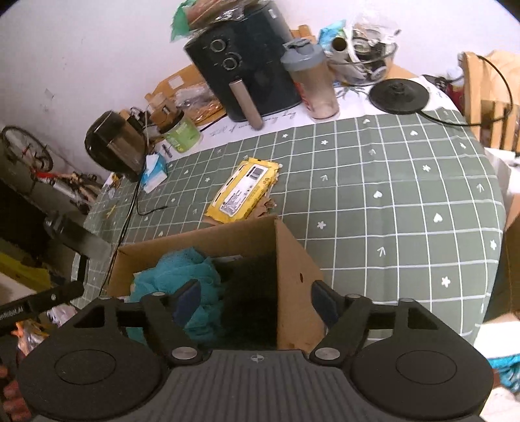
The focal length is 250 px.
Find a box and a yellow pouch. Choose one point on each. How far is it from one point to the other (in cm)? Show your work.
Box: pixel (300, 328), depth ≈ 19.9 cm
Yellow pouch: pixel (233, 203), depth ≈ 45.2 cm
Difference in the image plane ≈ 15.6 cm
Depth difference = 45.2 - 19.9 = 25.3 cm
Total distance = √(difference in the image plane² + depth difference²) = √(15.6² + 25.3²) = 29.7 cm
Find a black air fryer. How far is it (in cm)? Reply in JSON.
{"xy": [244, 50], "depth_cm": 44.6}
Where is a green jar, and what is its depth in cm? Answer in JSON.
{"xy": [181, 134], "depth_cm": 66.0}
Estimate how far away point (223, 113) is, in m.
0.743
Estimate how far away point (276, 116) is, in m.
0.601
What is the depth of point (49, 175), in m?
1.564
